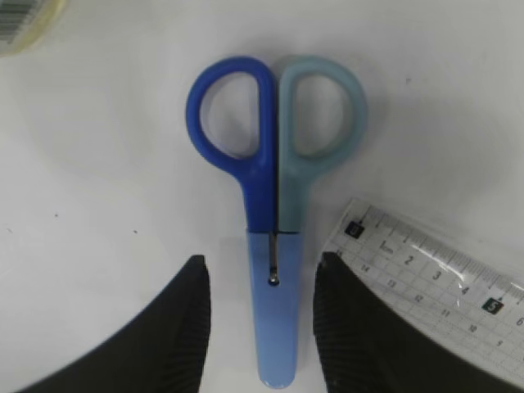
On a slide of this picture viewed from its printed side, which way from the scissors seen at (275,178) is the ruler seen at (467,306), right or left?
Right

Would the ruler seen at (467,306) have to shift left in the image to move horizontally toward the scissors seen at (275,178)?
Yes

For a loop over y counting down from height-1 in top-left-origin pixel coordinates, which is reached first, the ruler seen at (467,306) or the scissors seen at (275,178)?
The ruler

